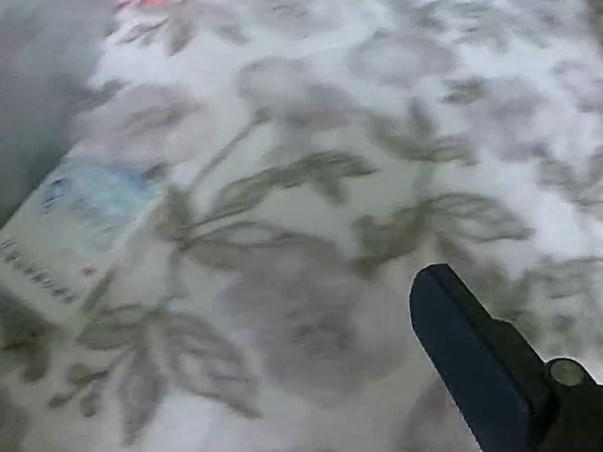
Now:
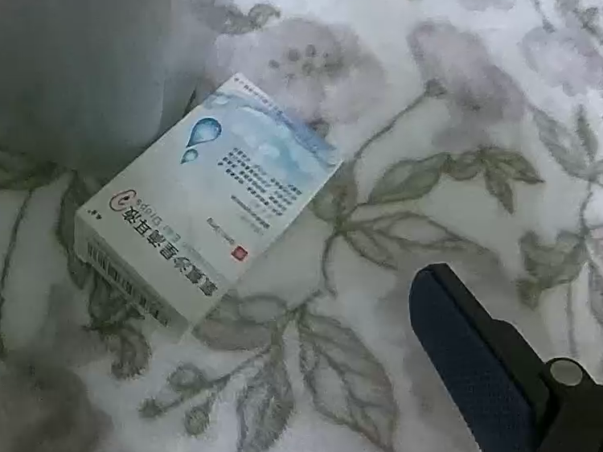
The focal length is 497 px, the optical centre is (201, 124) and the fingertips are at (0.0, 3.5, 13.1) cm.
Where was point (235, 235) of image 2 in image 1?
[83, 260]
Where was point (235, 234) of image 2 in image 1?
[83, 259]
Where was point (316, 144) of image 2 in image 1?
[141, 183]
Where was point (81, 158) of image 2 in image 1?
out of view
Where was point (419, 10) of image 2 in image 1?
[247, 52]
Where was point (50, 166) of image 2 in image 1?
out of view
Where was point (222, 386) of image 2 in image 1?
[105, 377]
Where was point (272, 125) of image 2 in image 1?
[107, 175]
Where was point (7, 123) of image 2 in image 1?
out of view
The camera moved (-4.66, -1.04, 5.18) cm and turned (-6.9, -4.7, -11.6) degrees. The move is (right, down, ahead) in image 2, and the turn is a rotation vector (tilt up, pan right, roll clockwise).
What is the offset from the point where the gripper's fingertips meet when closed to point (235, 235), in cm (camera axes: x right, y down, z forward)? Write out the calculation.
In image 1: (83, 260)
Lens distortion: small
Without the rotation = (83, 260) rotated by (6.9, 4.7, 11.6) degrees = (109, 175)
Parallax in x = 109 - 235 = -126 px
Pixels from centre = 109 - 201 = -92 px
Depth = (focal length * move right - pixels from centre * move ahead) / parallax = (497 * (-4.66) - (-92) * 5.18) / (-126) = (-2316.02 - (-476.56)) / (-126) = -1839.46 / (-126) = 14.6 cm
Right of the camera = (x - centre x) * depth / focal length = (235 - 201) * 14.6 / 497 = 1.0 cm
Down from the camera = (y - centre y) * depth / focal length = (235 - 124) * 14.6 / 497 = 3.3 cm
From the fingertips = (right, down, depth) - fingertips = (1.0, 3.3, 14.6) - (0.0, 3.5, 13.1) = (1.0, -0.2, 1.5) cm
Would the fingertips close on that exact spot? no
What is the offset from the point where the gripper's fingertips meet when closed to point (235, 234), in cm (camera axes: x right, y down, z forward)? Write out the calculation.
In image 1: (83, 259)
Lens distortion: too large to triangulate
Depth: about 13.9 cm
Right of the camera = (x - centre x) * depth / focal length = (235 - 201) * 13.9 / 497 = 1.0 cm
Down from the camera = (y - centre y) * depth / focal length = (234 - 124) * 13.9 / 497 = 3.1 cm
From the fingertips = (right, down, depth) - fingertips = (1.0, 3.1, 13.9) - (0.0, 3.5, 13.1) = (1.0, -0.4, 0.8) cm
Would the fingertips close on that exact spot? maybe
